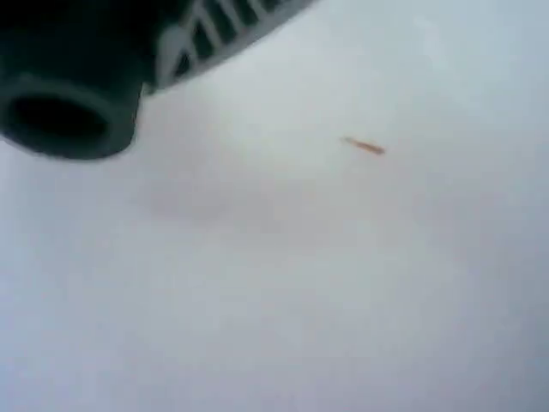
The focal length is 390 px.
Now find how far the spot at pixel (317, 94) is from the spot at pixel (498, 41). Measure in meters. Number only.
0.061
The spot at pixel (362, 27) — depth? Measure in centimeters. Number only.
13.1
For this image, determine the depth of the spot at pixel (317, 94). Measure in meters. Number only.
0.141
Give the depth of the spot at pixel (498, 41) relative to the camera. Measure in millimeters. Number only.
129
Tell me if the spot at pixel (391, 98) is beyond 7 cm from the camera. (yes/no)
yes
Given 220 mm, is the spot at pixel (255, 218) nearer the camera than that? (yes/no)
yes
